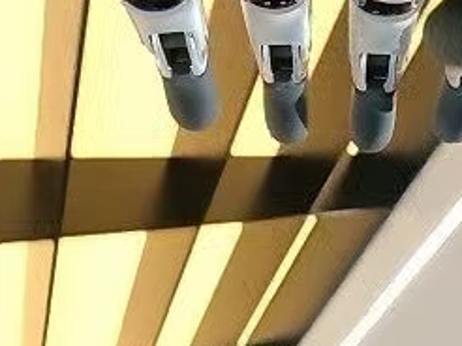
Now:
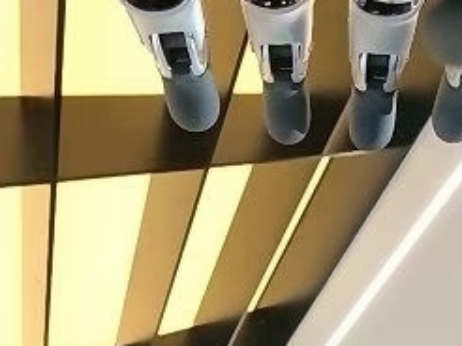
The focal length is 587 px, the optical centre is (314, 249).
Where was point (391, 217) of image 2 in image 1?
[378, 270]
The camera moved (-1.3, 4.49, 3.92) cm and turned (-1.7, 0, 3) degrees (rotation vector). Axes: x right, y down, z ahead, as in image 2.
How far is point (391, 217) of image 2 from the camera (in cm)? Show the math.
In image 1: (378, 270)
Lens distortion: small
Without the rotation = (378, 270) rotated by (1.7, 0, -3) degrees = (379, 249)
Parallax in y = 249 − 217 = 32 px
Pixels from centre = 249 − 249 = 0 px
Depth = (focal length × move down − pixels from centre × move ahead) ÷ parallax = (587 × 4.49 − 0 × 3.92) ÷ 32 = (2635.63 − 0) ÷ 32 = 2635.63 ÷ 32 = 82.4 cm
